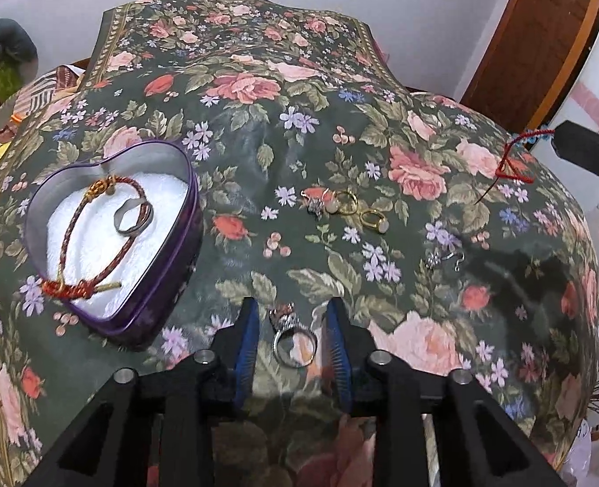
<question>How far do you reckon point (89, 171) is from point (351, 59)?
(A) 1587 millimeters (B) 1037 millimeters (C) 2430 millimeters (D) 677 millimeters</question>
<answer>(D)</answer>
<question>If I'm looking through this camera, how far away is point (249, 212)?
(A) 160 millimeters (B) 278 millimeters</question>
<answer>(A)</answer>
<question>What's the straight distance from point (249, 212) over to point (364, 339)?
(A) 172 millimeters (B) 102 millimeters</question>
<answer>(B)</answer>
